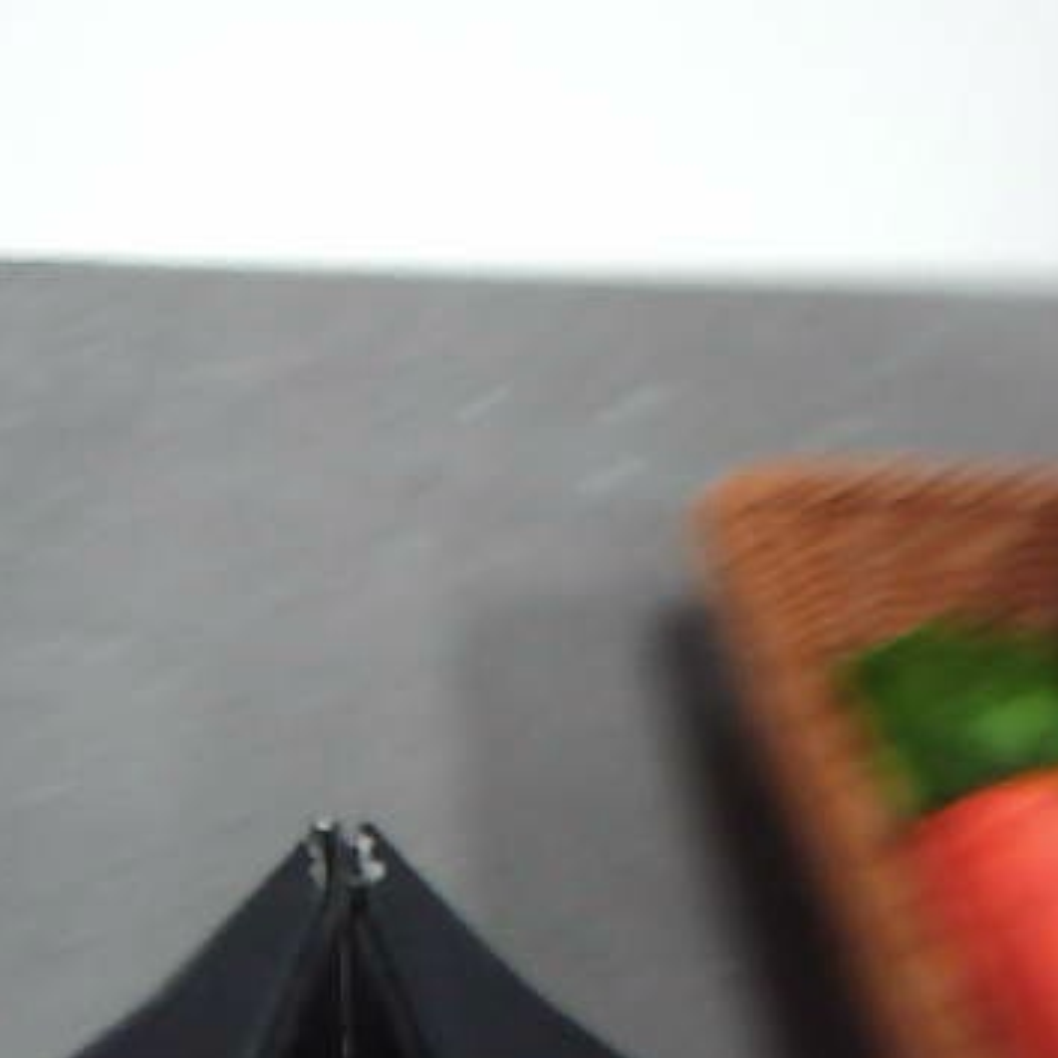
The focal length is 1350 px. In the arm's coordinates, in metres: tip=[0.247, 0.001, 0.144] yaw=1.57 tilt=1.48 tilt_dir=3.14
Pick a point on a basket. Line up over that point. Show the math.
Basket: at (802, 656)
Spot straight below the gripper: below the picture
Gap right in the picture ≈ 0.103 m
Gap up in the picture ≈ 0.166 m
Picture right, in the arm's axes = (cos(yaw), sin(yaw)) = (cos(1.57), sin(1.57)) = (0.001, 1.000)
Picture up, in the arm's axes = (-sin(yaw), cos(yaw)) = (-1.000, 0.001)
Move = gap right · picture right + gap up · picture up = 0.103 · (0.001, 1.000) + 0.166 · (-1.000, 0.001) = (-0.166, 0.103) m
New position = tip + move = (0.247, 0.001) + (-0.166, 0.103) = (0.081, 0.104) m
Distance to move = √((-0.166)² + 0.103²) = 0.195 m
Lined up before moving (within 0.02 m)? 0.195 ≥ 0.02, so no
